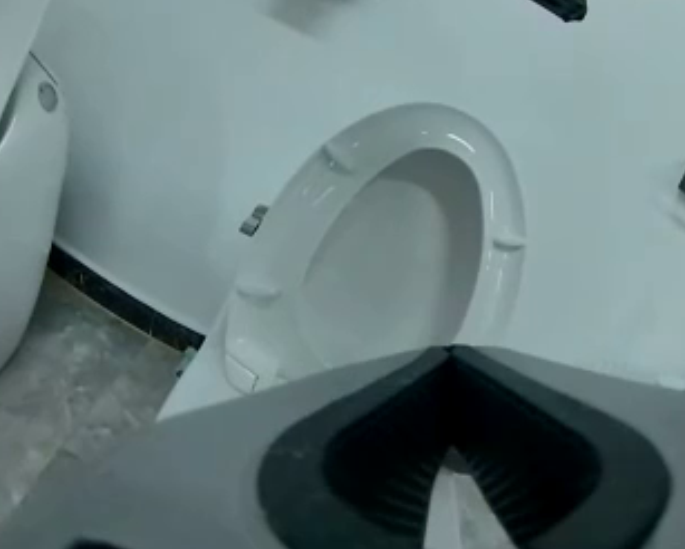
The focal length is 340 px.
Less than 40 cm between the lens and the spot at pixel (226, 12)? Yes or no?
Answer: no
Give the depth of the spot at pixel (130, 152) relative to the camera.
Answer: 77.0 cm
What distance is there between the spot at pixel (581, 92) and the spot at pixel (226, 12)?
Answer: 84.4 cm
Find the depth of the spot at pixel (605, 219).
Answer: 69.7 cm
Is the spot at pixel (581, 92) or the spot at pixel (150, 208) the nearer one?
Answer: the spot at pixel (581, 92)
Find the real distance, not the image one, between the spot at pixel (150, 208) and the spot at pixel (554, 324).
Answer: 110.9 cm
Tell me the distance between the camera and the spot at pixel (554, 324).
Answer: 84.9 cm
